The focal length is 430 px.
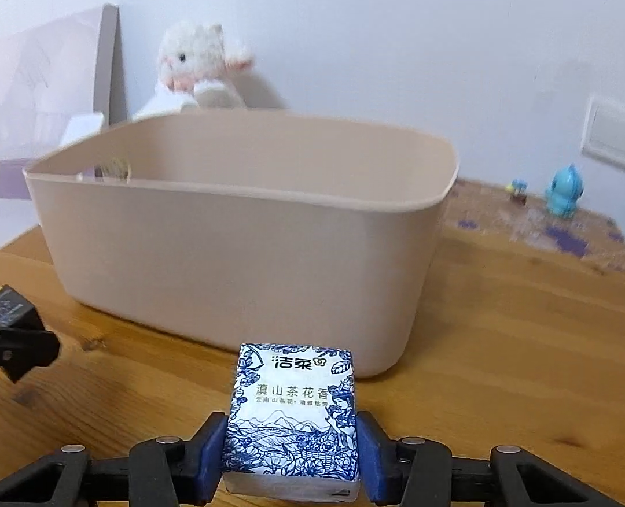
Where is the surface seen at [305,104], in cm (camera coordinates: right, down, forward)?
(-0.9, -23.8, 66.1)

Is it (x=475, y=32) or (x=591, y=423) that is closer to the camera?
(x=591, y=423)

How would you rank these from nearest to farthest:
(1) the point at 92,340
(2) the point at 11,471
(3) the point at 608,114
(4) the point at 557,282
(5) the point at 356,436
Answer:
(5) the point at 356,436
(2) the point at 11,471
(1) the point at 92,340
(4) the point at 557,282
(3) the point at 608,114

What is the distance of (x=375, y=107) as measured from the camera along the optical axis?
2.062 feet

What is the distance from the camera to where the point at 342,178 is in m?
0.392

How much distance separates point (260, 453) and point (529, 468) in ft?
0.260

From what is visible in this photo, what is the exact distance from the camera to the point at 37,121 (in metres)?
0.726

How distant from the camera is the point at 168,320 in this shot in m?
0.268

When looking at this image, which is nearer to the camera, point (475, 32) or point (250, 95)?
point (475, 32)

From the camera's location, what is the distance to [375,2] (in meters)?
0.552

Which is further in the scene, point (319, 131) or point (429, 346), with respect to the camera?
point (319, 131)

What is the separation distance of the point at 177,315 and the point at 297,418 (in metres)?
0.153

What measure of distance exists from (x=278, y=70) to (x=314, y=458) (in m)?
0.639

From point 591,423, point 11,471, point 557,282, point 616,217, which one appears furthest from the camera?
point 616,217

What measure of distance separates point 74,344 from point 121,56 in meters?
0.648

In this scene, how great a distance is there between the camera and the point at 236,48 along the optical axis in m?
0.570

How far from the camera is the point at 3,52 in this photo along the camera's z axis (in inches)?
28.31

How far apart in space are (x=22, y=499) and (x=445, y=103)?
647 millimetres

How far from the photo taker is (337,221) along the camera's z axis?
0.194 metres

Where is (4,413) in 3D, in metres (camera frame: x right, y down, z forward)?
(-0.199, 0.095, 0.213)

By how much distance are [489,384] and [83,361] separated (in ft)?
0.901

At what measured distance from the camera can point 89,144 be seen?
1.115 feet

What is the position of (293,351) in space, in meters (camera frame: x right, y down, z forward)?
(-0.007, 0.036, 0.158)
